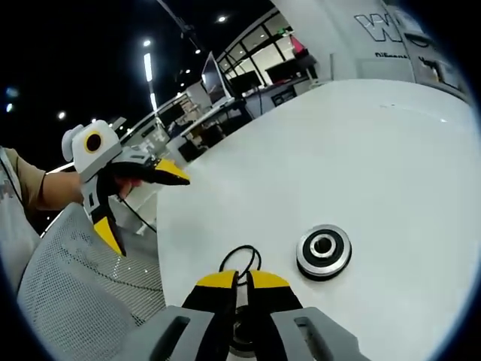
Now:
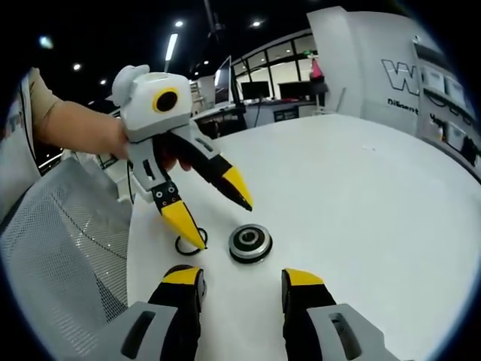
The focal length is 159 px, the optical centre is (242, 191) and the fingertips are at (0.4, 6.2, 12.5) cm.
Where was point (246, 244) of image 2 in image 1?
[321, 257]
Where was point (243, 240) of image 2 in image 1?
[317, 251]
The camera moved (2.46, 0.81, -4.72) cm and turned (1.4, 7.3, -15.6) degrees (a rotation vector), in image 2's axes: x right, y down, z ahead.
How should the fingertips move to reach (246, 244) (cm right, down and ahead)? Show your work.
Match in image 1: (321, 257)
Lens distortion: too large to triangulate
Estimated depth ≈ 14.4 cm
Right of the camera ≈ 0.4 cm
Down from the camera ≈ 5.1 cm
Offset = (right, down, depth) - fingertips = (0.4, 5.1, 14.4) - (0.4, 6.2, 12.5) = (0.0, -1.1, 1.9) cm
Between the fingers? no
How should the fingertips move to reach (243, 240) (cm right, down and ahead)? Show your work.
Match in image 1: (317, 251)
Lens distortion: too large to triangulate
Estimated depth ≈ 15.0 cm
Right of the camera ≈ 0.1 cm
Down from the camera ≈ 4.8 cm
Offset = (right, down, depth) - fingertips = (0.1, 4.8, 15.0) - (0.4, 6.2, 12.5) = (-0.3, -1.4, 2.5) cm
Between the fingers? no
